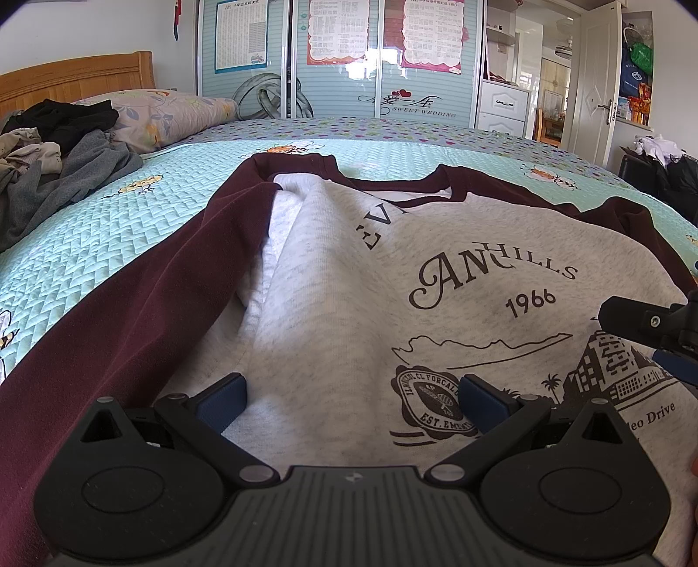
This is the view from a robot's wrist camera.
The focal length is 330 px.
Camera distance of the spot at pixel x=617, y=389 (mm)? 129 mm
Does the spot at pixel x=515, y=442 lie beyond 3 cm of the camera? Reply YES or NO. YES
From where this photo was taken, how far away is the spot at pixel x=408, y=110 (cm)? 203 cm
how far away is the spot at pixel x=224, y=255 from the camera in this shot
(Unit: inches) 8 in
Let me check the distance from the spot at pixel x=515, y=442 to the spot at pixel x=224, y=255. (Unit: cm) 18 cm
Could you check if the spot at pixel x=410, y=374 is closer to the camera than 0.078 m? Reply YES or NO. NO
